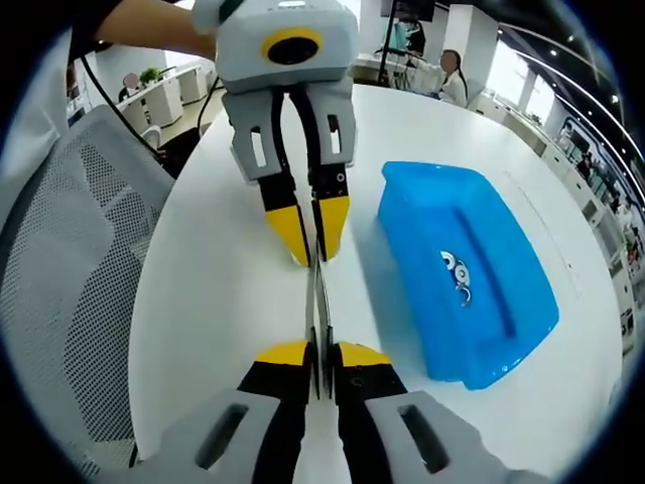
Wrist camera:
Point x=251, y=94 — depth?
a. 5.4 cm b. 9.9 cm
b
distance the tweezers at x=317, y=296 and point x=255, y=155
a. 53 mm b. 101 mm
b
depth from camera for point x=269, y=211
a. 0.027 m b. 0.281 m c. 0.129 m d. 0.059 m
c
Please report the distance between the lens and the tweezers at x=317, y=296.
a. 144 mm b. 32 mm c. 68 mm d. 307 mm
a
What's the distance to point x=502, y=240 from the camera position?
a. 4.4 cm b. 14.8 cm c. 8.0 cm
b
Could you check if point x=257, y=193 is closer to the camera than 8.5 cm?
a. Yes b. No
b
